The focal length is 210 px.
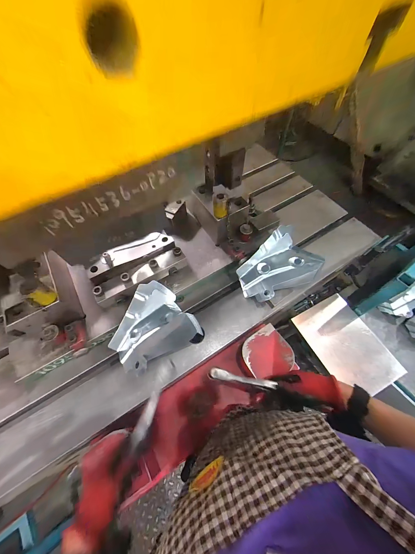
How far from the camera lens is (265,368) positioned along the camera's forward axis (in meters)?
0.52

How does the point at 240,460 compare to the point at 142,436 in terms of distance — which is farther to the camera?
the point at 142,436

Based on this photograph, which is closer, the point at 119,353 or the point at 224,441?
the point at 224,441

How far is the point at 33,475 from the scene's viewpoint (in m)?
0.47

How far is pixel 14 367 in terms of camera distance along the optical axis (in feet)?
1.70

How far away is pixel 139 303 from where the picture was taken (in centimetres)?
53.3

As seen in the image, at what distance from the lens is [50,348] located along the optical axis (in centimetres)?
53.0

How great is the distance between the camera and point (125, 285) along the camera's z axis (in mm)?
570

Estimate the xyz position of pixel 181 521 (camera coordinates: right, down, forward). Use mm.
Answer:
(-25, 238, 209)

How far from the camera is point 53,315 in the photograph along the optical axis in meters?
0.53

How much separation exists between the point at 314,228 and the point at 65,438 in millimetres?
1036

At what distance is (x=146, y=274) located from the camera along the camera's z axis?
58.4cm

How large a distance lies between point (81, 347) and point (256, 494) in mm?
478

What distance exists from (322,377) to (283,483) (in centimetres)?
27.9

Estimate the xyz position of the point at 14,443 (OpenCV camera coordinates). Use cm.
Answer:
(-44.0, 38.0, 49.0)

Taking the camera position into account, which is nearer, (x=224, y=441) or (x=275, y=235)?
(x=224, y=441)

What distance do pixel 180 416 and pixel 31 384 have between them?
0.38m

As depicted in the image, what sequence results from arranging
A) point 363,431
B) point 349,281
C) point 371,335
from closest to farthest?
1. point 363,431
2. point 371,335
3. point 349,281

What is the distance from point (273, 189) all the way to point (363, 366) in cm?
71.2

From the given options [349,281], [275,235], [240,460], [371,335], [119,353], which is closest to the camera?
[240,460]

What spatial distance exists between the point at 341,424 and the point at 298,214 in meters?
0.76

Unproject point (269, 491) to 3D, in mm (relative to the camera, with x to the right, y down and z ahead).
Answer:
(57, 197, 198)

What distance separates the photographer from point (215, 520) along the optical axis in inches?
7.56
